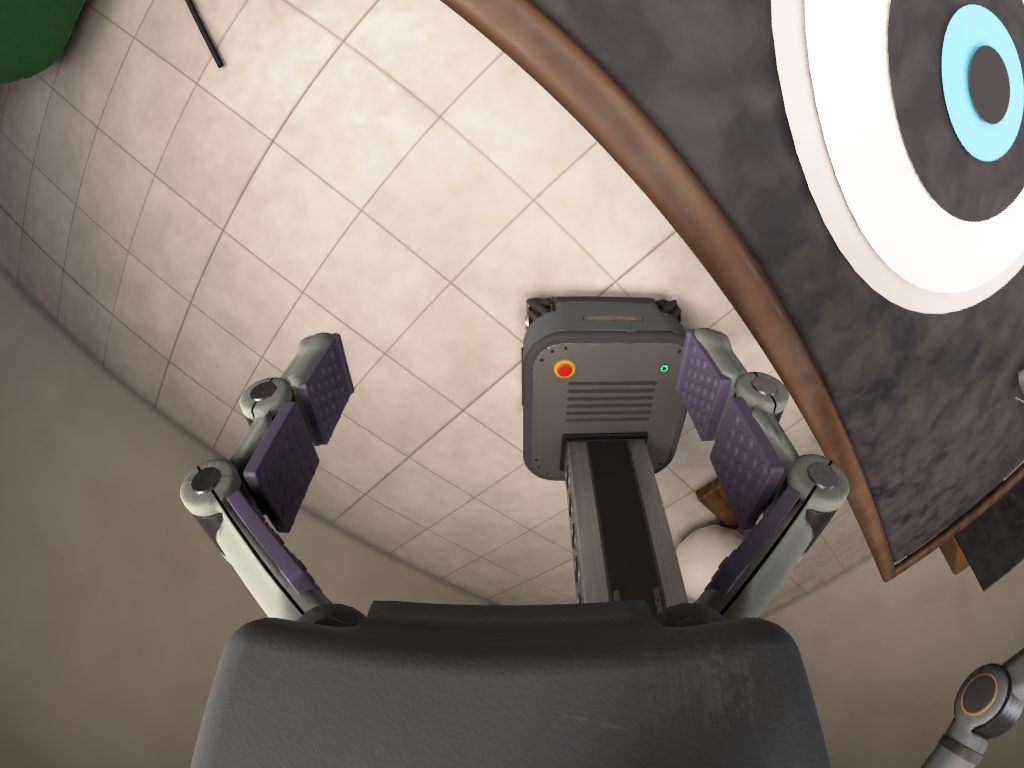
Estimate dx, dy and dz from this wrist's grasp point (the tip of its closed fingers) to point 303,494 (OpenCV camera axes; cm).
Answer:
(-5.4, 3.7, -3.3)

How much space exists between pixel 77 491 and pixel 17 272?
3.275ft

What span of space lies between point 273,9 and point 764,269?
1.154 metres

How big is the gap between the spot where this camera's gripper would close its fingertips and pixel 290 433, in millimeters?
69

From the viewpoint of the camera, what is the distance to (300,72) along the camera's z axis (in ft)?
2.643

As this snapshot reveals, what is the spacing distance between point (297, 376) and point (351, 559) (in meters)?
1.901

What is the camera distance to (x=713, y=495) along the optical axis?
1580 millimetres

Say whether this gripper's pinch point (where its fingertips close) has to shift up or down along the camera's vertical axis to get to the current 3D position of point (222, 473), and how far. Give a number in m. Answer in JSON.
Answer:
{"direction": "down", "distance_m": 0.028}

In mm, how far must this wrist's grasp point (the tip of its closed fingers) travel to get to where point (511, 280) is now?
1034

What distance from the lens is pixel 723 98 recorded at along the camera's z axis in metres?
0.230

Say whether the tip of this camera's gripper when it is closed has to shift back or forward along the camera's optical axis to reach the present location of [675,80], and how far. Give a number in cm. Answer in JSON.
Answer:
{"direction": "forward", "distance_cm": 8.7}

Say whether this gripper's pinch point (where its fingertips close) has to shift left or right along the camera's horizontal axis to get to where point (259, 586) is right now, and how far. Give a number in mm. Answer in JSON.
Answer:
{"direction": "left", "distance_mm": 48}

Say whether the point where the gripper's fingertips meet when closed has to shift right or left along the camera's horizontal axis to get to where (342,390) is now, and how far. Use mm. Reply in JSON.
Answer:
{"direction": "left", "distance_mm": 53}

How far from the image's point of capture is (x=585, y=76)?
218 mm

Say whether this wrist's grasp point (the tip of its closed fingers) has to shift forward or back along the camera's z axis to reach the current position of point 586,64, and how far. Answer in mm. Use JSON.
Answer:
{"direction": "forward", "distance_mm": 75}

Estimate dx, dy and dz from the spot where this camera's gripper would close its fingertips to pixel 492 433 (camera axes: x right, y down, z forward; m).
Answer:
(-0.063, 0.167, 1.316)

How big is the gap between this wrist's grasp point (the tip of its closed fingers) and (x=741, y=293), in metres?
0.238

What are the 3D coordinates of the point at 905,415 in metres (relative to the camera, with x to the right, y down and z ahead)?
(0.458, 0.037, 0.389)

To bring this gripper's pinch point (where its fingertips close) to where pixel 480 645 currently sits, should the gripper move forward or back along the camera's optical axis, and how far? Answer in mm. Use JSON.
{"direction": "back", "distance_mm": 93}

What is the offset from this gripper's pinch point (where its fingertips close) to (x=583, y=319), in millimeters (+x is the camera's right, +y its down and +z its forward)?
(161, -137, 869)
